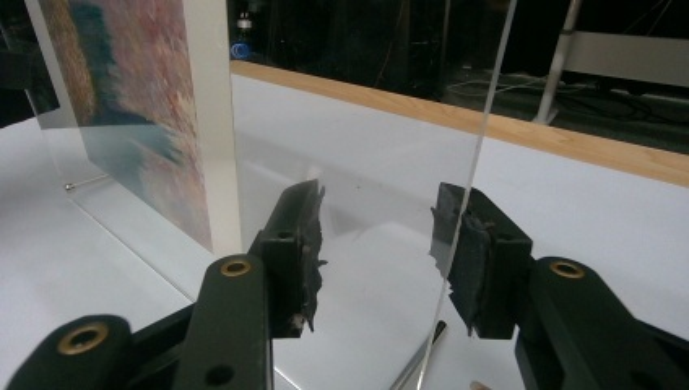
Tell me if the spot at pixel (610, 371) is farther away than the spot at pixel (579, 93). -> no
Which is farther away in this picture, the spot at pixel (593, 108) or the spot at pixel (54, 166)? -> the spot at pixel (593, 108)
Say the depth of the spot at pixel (563, 91). (Unit: cm) Round it. -> 181 centimeters
